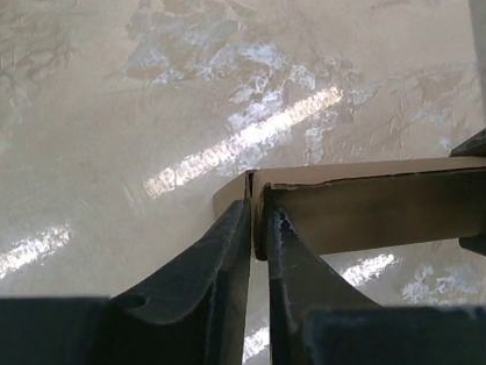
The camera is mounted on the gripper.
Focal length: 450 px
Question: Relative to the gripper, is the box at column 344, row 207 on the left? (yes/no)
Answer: no

